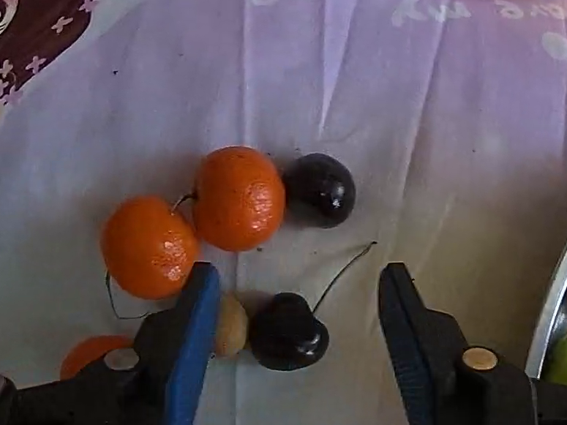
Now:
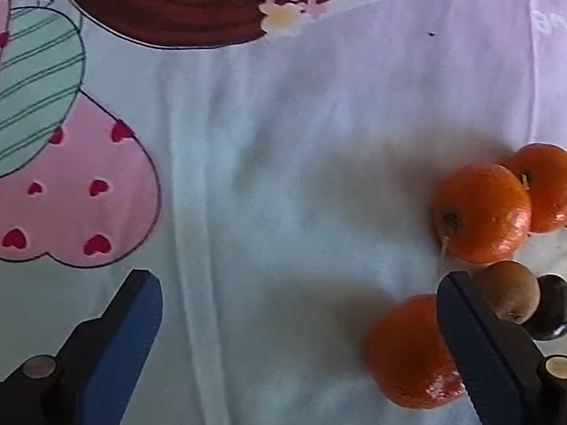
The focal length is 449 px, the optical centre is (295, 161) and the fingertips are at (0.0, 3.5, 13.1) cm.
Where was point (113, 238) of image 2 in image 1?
out of view
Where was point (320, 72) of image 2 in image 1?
[16, 152]
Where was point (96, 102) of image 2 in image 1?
out of view
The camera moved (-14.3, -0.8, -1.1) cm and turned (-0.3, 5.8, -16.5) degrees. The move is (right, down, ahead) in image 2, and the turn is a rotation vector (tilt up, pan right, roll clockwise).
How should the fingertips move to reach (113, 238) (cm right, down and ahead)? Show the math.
Same point in image 1: out of view, so can't triangulate
Depth ~ 13.6 cm
Right of the camera ~ -5.9 cm
Down from the camera ~ 2.5 cm
Offset = (right, down, depth) - fingertips = (-5.9, 2.5, 13.6) - (0.0, 3.5, 13.1) = (-5.9, -1.0, 0.5) cm
Between the fingers? no
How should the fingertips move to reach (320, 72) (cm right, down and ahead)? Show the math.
Same point in image 1: (16, 152)
Lens distortion: too large to triangulate
Depth ~ 16.9 cm
Right of the camera = (x - centre x) * depth / focal length = (320 - 295) * 16.9 / 449 = 0.9 cm
Down from the camera = (y - centre y) * depth / focal length = (72 - 161) * 16.9 / 449 = -3.3 cm
Offset = (right, down, depth) - fingertips = (0.9, -3.3, 16.9) - (0.0, 3.5, 13.1) = (0.9, -6.8, 3.8) cm
Between the fingers? no
